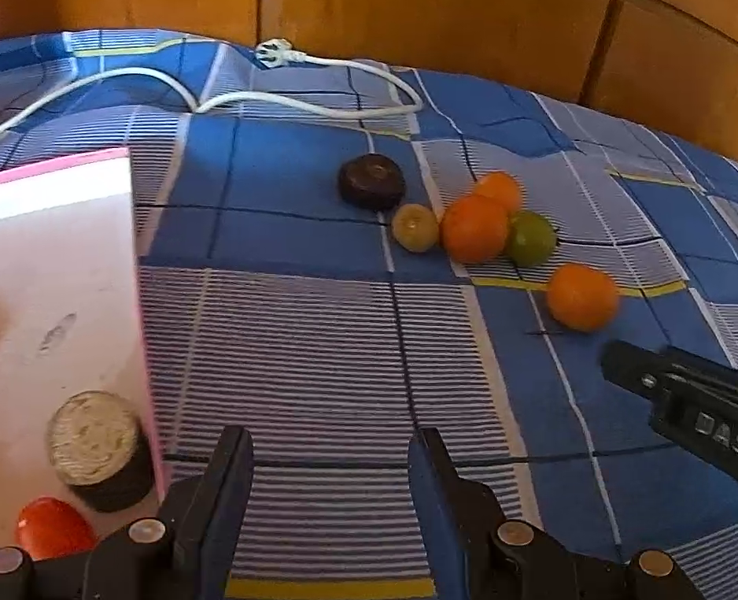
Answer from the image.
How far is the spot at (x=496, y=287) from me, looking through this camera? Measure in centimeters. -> 25.5
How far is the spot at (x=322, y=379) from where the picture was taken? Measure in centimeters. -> 19.5
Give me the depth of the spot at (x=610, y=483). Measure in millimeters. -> 176
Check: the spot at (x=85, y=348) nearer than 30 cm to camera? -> yep
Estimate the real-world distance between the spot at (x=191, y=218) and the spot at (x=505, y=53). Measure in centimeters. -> 40.4
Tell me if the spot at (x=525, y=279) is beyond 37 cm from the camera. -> nope
